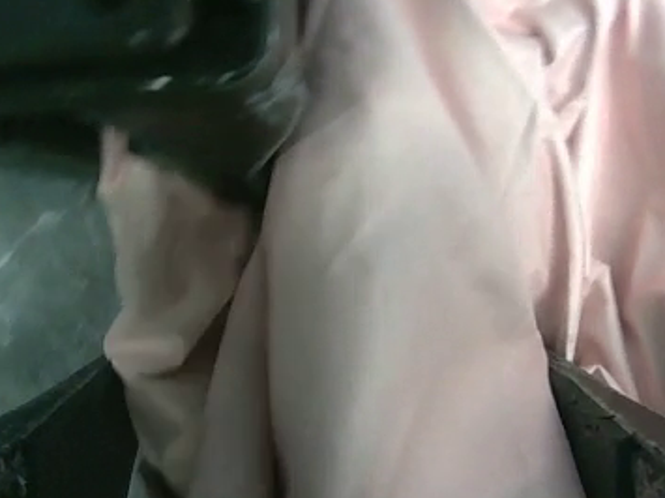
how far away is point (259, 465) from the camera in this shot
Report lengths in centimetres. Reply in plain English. In this image, the depth of point (259, 465) is roughly 10.7 centimetres.
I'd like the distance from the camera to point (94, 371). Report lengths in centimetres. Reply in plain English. The distance from the camera to point (94, 371) is 12.7 centimetres.
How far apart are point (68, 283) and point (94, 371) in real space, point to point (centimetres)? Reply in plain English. A string stretched from point (68, 283) to point (94, 371) would measure 2.8 centimetres.
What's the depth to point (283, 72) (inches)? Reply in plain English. Measured from the camera, point (283, 72) is 2.6 inches away.
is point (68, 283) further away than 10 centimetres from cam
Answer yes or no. yes
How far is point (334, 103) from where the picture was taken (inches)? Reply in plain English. The depth of point (334, 103) is 4.2 inches.
